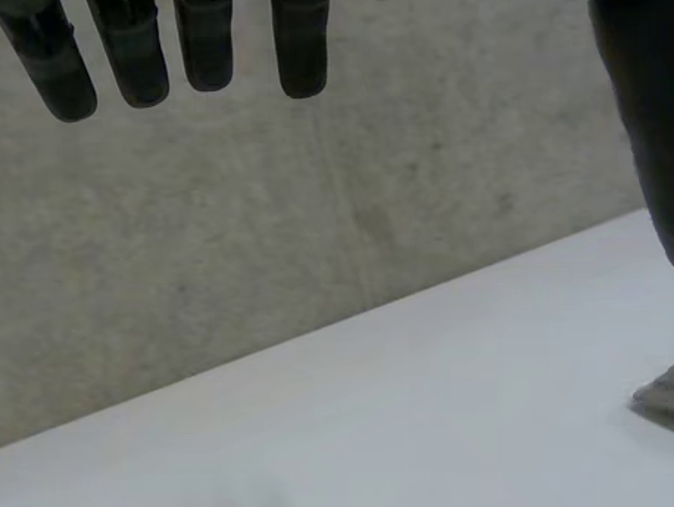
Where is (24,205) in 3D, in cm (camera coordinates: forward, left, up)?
(58.0, 32.1, 4.9)

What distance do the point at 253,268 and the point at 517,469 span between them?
0.37 m

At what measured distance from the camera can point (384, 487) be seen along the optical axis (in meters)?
0.40

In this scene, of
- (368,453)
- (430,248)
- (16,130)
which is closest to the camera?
(368,453)

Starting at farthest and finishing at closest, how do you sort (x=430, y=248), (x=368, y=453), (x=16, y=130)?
(x=430, y=248) > (x=16, y=130) > (x=368, y=453)

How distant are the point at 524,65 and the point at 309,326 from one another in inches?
16.73

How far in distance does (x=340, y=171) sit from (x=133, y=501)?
41.2 cm

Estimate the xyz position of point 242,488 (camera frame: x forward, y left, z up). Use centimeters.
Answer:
(42.4, 7.1, -17.6)

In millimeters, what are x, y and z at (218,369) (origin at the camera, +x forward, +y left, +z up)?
(643, 133, -130)

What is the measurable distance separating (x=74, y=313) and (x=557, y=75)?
0.65m

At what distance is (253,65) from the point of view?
0.64m

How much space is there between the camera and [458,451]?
1.376 feet

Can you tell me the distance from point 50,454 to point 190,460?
0.17m

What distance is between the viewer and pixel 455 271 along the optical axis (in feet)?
2.44

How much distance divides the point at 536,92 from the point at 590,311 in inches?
12.26

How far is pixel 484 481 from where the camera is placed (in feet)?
1.26

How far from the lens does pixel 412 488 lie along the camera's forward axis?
390 mm

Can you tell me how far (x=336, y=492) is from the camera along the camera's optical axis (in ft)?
1.31

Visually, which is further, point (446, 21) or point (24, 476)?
point (446, 21)

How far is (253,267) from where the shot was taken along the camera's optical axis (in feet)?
2.17

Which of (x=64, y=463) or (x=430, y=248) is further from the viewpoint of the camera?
(x=430, y=248)

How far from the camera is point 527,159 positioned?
0.76 metres

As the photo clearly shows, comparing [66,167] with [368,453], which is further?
[66,167]
